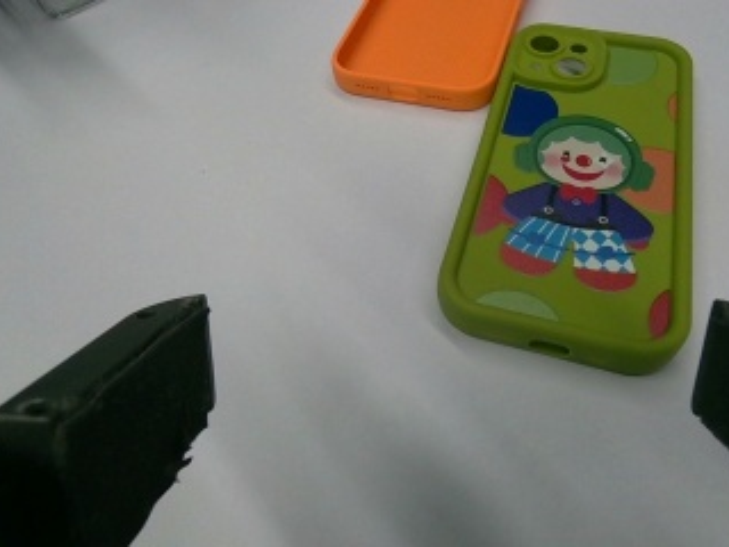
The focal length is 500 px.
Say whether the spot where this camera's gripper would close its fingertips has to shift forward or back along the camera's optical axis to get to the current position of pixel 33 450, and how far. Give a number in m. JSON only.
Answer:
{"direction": "back", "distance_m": 0.057}

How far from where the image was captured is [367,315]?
0.544 ft

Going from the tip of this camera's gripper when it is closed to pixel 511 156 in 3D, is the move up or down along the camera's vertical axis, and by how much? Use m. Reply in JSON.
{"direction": "up", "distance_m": 0.050}

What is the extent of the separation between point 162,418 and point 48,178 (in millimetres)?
196

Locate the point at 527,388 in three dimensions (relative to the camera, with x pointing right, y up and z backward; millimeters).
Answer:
(49, -34, -145)

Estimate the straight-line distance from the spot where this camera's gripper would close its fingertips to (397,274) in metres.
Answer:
0.06

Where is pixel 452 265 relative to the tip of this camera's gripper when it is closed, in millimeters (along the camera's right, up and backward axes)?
(11, 9, -47)

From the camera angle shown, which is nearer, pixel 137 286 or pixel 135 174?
pixel 137 286

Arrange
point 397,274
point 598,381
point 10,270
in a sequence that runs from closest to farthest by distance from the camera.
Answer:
point 598,381 → point 397,274 → point 10,270

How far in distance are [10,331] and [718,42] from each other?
314 millimetres

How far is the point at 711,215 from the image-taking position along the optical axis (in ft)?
0.54

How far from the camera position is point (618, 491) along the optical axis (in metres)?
0.13

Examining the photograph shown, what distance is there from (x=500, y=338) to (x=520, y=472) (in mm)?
39

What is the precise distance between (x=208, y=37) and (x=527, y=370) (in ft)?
0.77

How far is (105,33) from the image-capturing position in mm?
280

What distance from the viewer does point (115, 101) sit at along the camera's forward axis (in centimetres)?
24.7

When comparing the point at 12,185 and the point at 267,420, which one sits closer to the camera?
the point at 267,420

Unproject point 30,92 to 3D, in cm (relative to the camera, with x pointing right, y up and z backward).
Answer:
(-16.6, 9.1, -26.0)

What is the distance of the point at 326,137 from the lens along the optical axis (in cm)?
21.3

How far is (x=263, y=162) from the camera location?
0.691 feet

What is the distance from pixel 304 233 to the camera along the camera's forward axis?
0.19 m

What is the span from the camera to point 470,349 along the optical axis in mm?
154

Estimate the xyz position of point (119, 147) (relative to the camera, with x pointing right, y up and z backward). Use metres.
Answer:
(-0.109, 0.056, -0.229)

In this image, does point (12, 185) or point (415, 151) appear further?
point (12, 185)

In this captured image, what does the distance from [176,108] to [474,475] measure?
205mm

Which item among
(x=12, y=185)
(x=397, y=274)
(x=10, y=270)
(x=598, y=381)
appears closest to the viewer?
(x=598, y=381)
